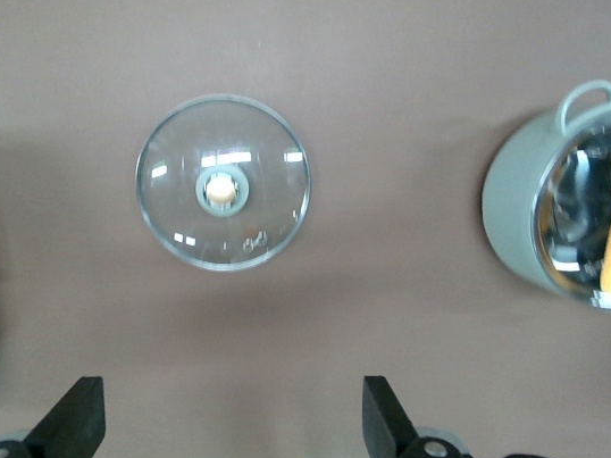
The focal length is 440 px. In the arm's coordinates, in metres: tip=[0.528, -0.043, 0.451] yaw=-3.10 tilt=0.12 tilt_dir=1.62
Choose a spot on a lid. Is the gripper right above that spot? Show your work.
Lid: pixel (222, 175)
Going straight down, the gripper lands at: (254, 195)
Gap right in the image ≈ -0.041 m
Gap up in the image ≈ 0.033 m
Image right, in the arm's axes = (cos(yaw), sin(yaw)) = (cos(-3.10), sin(-3.10)) = (-0.999, -0.042)
Image up, in the arm's axes = (-sin(yaw), cos(yaw)) = (0.042, -0.999)
Move = gap right · image right + gap up · image up = -0.041 · (-0.999, -0.042) + 0.033 · (0.042, -0.999) = (0.042, -0.031) m
Target = tip + move = (0.528, -0.043) + (0.042, -0.031) = (0.570, -0.074) m
Length of the move = √(0.042² + (-0.031)²) = 0.052 m
Lined up (within 0.02 m)? 0.052 ≥ 0.02, so no
